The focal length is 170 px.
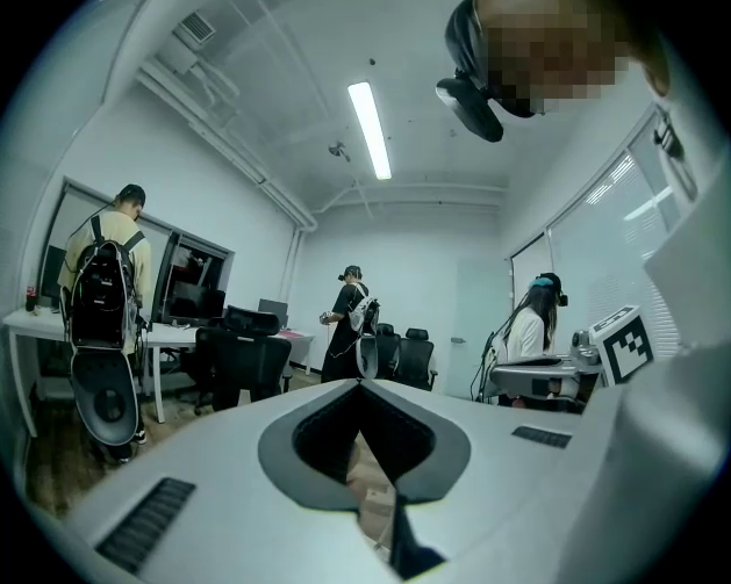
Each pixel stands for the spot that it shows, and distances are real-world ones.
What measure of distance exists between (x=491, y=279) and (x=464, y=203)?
145.7 centimetres

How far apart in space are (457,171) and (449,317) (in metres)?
2.40

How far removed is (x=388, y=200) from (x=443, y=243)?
1.26 metres

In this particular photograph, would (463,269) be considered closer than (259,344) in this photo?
No

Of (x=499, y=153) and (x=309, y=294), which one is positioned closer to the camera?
(x=499, y=153)

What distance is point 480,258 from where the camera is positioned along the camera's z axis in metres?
2.63

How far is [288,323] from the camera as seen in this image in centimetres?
329.5

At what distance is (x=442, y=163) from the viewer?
89.88 inches

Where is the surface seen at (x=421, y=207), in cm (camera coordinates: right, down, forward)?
(106.1, -161.4, 307.3)

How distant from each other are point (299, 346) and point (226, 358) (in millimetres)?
2492

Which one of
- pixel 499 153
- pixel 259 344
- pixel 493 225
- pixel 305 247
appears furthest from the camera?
pixel 305 247

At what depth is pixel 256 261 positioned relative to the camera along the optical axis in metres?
2.46

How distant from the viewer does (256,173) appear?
1.84 meters

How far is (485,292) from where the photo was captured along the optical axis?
2.52 meters

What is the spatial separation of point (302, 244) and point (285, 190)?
4.312 ft

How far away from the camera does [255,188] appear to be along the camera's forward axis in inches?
85.83

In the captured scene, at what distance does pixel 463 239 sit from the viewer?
109.14 inches

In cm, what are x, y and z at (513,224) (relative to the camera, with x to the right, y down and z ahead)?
(228.5, -104.9, 216.5)

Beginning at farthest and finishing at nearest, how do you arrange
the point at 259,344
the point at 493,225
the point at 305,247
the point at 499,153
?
1. the point at 305,247
2. the point at 493,225
3. the point at 499,153
4. the point at 259,344

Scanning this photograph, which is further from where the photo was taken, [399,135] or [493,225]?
[493,225]

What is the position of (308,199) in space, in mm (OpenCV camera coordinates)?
(-1170, -1931, 3289)

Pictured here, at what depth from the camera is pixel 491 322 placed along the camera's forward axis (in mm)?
2403

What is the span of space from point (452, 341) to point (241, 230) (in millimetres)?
3580
